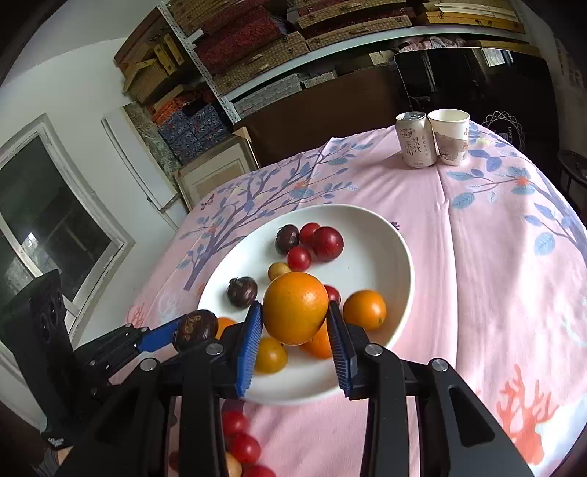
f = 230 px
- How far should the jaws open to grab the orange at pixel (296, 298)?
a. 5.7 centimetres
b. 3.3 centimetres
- b
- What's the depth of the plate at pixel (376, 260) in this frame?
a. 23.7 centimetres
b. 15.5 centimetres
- a
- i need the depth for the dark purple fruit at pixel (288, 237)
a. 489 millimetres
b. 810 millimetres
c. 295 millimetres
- c
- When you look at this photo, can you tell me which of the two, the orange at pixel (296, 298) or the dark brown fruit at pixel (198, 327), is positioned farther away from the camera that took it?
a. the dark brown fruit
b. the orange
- a
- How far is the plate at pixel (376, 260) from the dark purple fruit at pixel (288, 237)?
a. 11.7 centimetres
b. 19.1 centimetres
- a
